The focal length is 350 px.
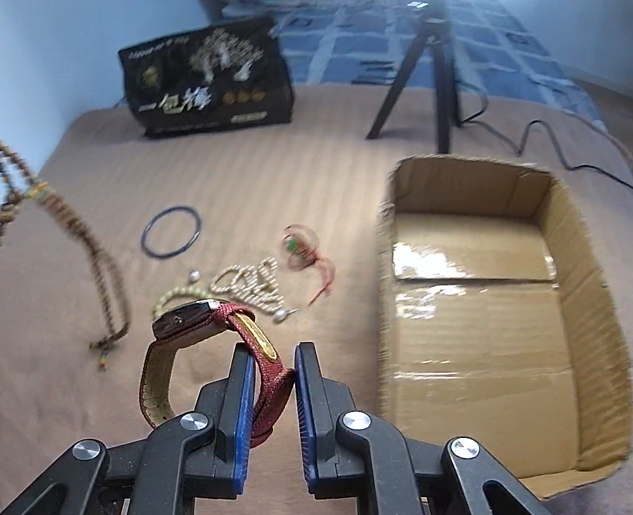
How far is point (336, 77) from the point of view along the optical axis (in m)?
0.56

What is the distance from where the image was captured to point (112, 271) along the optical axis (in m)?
0.33

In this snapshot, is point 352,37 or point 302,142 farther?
point 352,37

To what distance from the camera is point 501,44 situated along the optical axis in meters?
0.66

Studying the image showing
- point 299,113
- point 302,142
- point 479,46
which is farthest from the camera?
point 479,46

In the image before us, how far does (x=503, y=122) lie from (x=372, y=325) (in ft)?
1.18

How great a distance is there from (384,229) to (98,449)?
226mm

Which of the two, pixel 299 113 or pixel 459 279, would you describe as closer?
pixel 459 279

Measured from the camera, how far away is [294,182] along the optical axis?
38.7cm

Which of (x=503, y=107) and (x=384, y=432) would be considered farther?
(x=503, y=107)

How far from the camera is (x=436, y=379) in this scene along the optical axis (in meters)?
0.24

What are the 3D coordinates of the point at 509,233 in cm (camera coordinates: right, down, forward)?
(18.8, -2.3, 30.5)

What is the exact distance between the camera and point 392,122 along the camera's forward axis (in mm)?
441

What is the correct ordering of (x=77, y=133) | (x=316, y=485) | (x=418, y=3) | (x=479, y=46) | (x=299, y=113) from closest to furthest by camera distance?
(x=316, y=485), (x=418, y=3), (x=299, y=113), (x=77, y=133), (x=479, y=46)

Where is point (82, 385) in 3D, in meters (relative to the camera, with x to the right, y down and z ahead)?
(-0.213, 0.120, 0.259)

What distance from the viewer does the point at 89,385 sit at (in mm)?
259

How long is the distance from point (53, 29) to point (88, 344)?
62.7 centimetres

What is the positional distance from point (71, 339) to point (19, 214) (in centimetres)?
32.0

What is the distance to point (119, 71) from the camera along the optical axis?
0.65 metres

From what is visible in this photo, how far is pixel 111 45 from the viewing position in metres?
0.61

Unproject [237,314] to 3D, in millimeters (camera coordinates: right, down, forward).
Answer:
(-28, 20, 122)

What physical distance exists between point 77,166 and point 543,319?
0.66 m

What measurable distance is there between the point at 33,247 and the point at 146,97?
0.27 metres
